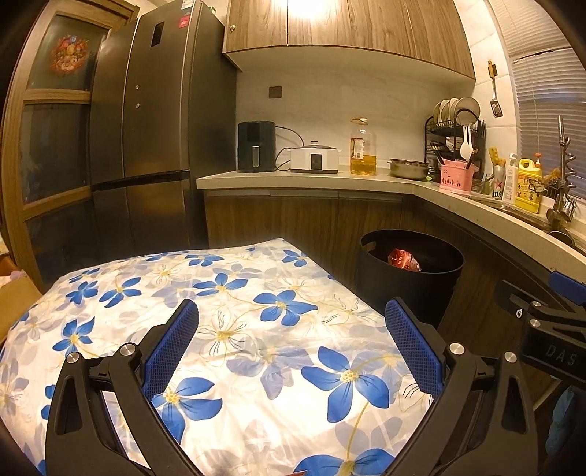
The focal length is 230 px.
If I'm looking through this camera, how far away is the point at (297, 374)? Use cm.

Approximately 23.3 cm.

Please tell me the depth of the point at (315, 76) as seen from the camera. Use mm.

About 1224 mm.

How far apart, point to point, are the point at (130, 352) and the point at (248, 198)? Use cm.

96.0 cm or so.

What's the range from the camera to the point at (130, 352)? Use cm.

The depth is 6.1 cm.

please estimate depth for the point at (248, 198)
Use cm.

Roughly 98.5 cm.

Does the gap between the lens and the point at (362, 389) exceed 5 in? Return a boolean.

true

